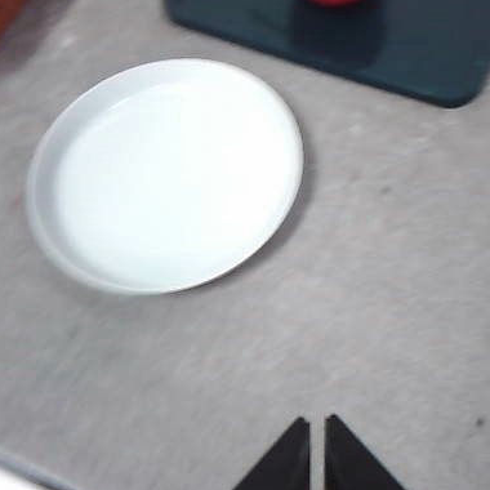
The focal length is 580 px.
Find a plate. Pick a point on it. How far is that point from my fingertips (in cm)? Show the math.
Where the fingertips would meet: pixel (319, 435), depth ≈ 12.3 cm
Plate: pixel (165, 176), depth ≈ 41.2 cm
Ahead = object depth - fingertip depth = 41.2 - 12.3 = 28.9 cm
Right of the fingertips ≈ -10.6 cm
Down from the fingertips ≈ -11.5 cm
Distance = √(ahead² + right² + down²) = √(28.9² + (-10.6)² + (-11.5)²) = 32.9 cm
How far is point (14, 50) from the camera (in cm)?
47.2
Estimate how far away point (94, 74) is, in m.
0.457
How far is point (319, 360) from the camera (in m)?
0.358
